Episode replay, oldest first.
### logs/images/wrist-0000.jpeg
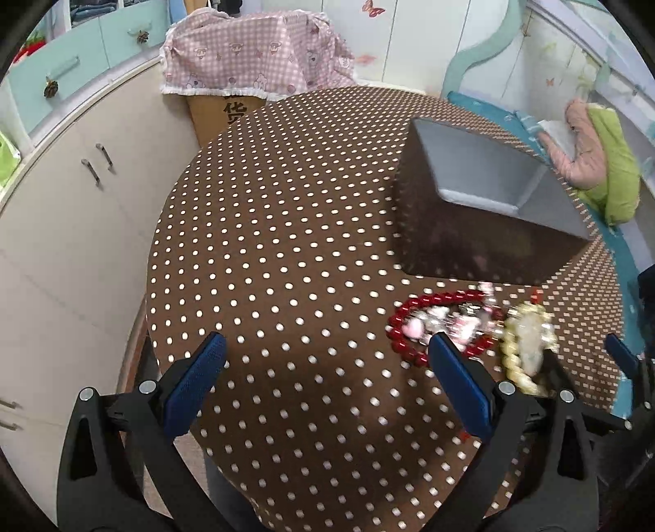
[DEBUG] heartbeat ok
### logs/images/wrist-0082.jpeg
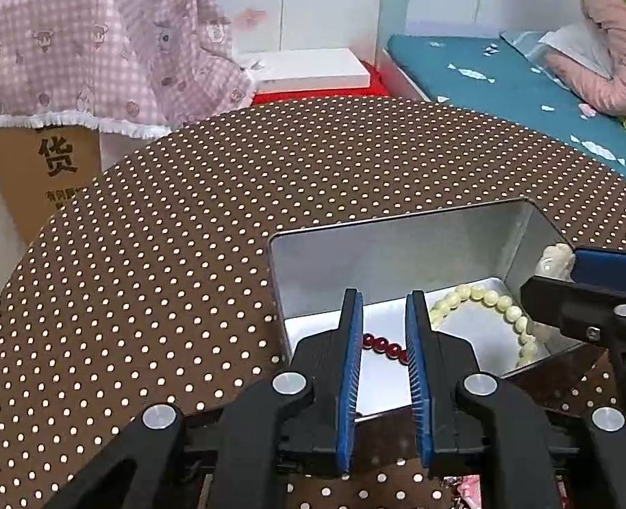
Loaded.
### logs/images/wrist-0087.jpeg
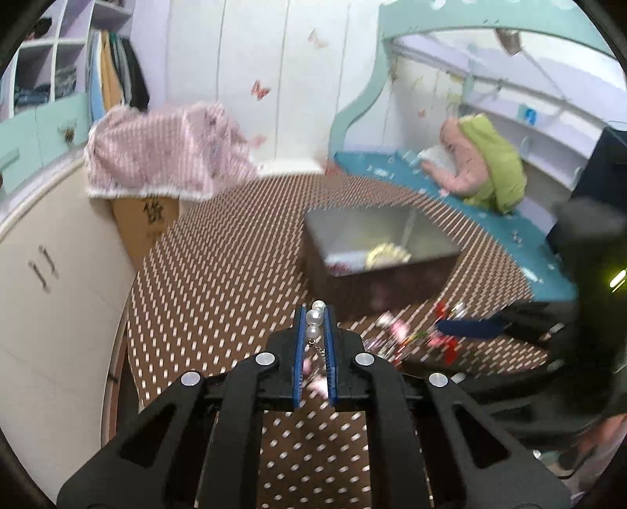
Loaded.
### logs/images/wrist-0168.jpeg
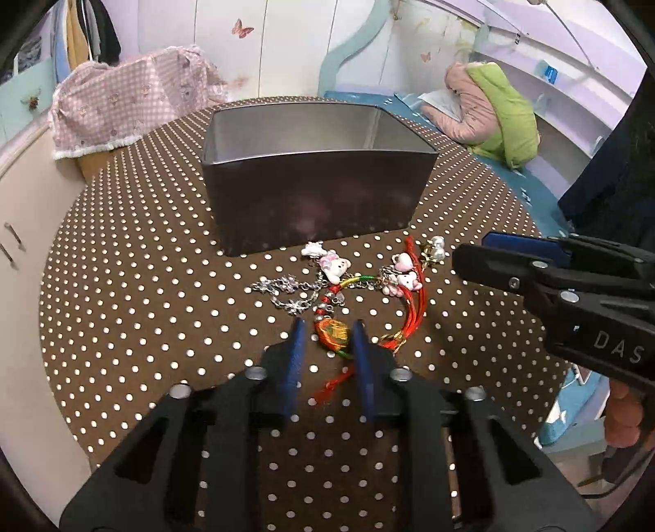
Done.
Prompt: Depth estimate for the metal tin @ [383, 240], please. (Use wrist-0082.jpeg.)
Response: 205 mm

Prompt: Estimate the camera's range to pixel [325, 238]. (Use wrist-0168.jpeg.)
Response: 173 mm

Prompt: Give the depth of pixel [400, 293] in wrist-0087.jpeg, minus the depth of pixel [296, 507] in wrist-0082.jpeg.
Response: 50 mm

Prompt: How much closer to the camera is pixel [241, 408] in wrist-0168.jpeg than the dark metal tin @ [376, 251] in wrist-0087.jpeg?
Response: 135 mm

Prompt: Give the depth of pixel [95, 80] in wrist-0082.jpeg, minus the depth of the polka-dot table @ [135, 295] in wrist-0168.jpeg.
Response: 602 mm

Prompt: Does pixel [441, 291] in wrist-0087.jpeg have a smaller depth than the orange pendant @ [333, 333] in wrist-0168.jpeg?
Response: no

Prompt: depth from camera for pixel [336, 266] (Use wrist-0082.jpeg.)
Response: 211 mm

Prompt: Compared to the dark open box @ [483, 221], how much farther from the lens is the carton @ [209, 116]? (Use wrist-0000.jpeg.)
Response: 719 mm

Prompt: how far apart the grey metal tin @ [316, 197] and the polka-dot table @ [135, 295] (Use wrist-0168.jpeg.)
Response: 132 mm

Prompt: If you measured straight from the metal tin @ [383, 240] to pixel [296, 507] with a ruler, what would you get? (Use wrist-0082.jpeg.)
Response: 136 mm

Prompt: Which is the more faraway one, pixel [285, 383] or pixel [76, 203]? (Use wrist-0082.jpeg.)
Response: pixel [76, 203]

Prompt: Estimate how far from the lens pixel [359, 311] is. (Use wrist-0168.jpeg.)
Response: 144 mm

